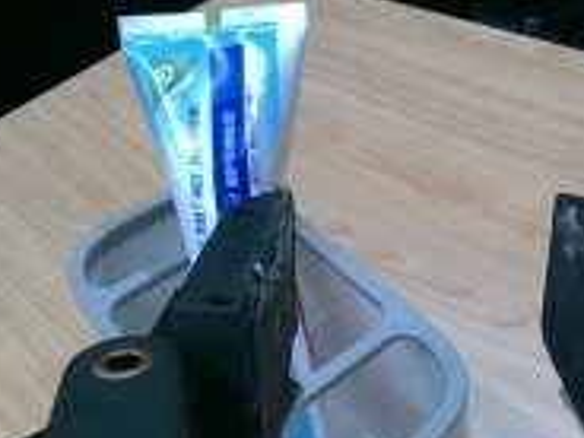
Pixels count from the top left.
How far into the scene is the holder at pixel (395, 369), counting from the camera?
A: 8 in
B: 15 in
A
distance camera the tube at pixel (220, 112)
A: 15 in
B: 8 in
B
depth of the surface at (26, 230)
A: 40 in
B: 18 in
B
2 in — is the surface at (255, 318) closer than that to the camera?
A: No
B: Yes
A
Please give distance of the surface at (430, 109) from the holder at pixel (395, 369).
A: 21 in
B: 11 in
B
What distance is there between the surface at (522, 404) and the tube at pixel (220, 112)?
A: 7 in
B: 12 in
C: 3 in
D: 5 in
A
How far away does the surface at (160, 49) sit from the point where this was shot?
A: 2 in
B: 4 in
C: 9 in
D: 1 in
C
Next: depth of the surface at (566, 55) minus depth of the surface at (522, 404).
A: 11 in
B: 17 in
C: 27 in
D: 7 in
D
